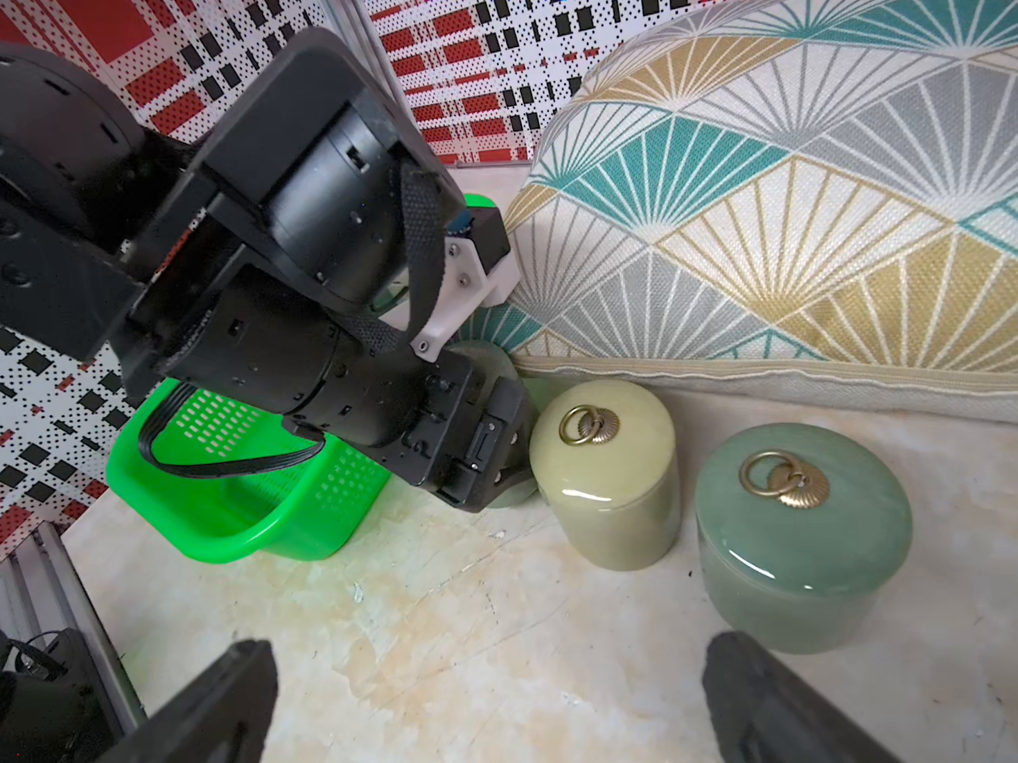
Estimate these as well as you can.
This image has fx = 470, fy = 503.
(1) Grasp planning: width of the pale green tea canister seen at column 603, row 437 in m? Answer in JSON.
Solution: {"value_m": 0.072}
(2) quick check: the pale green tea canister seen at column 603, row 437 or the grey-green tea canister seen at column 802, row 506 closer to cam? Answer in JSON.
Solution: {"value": "grey-green tea canister"}
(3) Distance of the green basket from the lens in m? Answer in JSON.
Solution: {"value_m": 0.299}
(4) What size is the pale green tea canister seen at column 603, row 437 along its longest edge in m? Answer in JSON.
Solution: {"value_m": 0.108}
